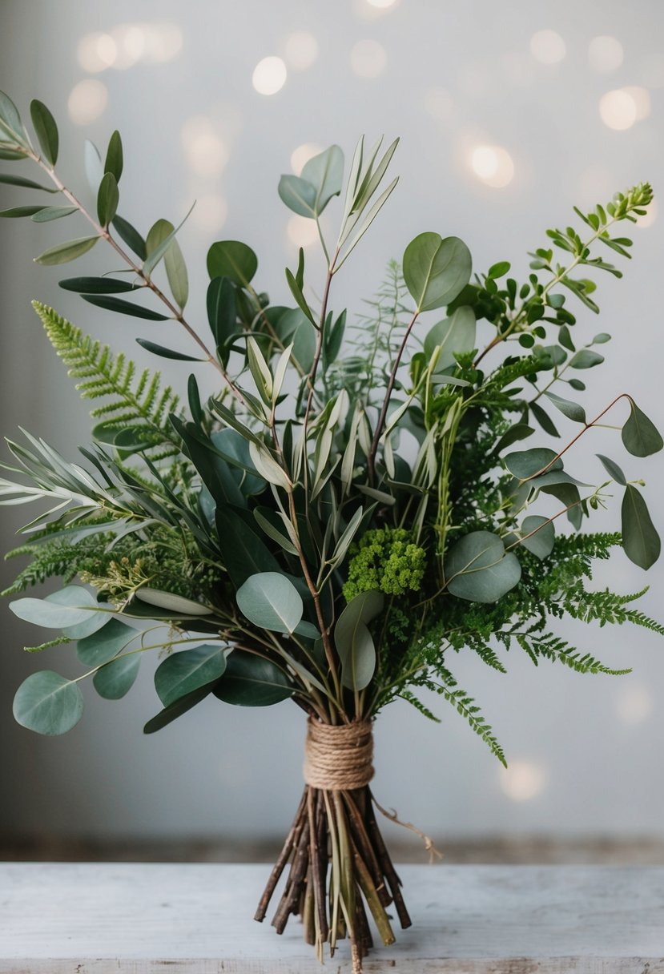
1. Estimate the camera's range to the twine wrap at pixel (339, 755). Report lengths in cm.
76.4
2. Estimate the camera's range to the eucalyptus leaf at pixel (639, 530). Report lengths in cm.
68.2
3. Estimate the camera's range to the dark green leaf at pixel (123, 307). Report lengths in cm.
72.8
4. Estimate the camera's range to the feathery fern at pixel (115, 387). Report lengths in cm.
72.6
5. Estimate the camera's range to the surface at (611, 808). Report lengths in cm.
108.9
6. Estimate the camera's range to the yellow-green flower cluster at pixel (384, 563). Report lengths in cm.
69.1
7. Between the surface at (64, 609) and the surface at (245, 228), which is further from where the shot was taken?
surface at (245, 228)
